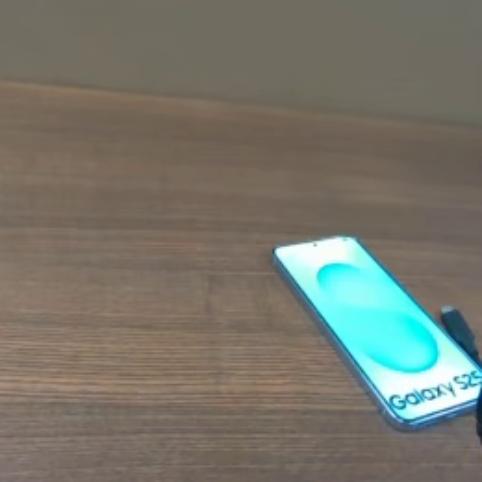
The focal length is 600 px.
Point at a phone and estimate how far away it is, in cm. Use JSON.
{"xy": [421, 377], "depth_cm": 32.6}
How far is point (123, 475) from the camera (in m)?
0.26
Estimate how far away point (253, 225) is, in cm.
44.2
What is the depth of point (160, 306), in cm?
35.5
